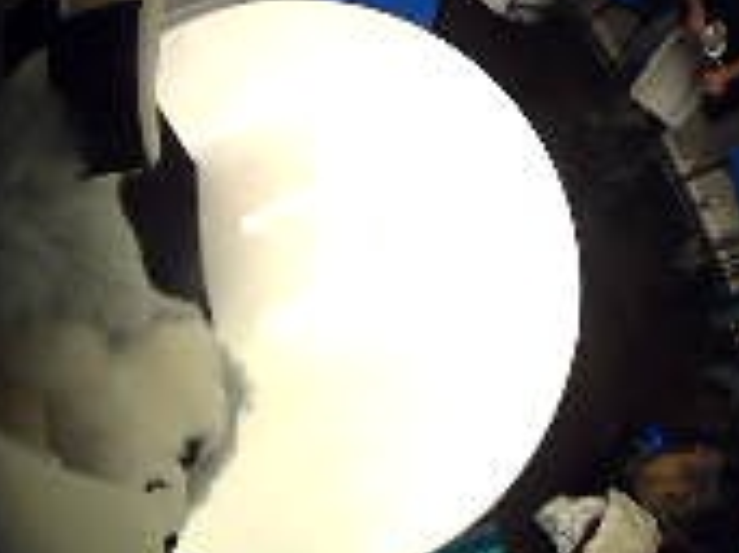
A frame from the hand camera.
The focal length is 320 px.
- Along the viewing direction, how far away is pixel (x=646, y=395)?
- 1.166 metres
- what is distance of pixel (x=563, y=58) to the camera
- 1.647 metres
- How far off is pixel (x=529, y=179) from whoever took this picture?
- 0.545 metres
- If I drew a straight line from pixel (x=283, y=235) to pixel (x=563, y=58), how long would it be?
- 2.322 metres
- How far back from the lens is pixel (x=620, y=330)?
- 1.240 metres
